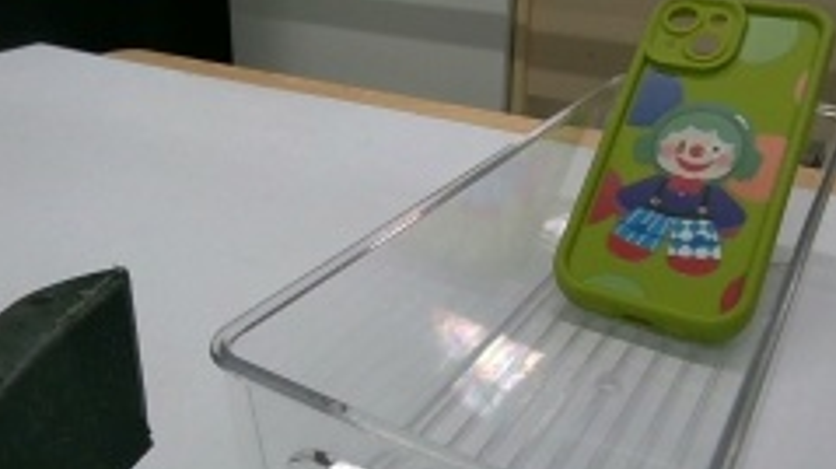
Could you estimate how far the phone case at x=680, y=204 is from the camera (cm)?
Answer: About 29.4 cm from the camera.
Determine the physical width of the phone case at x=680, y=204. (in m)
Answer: The phone case at x=680, y=204: about 0.075 m.
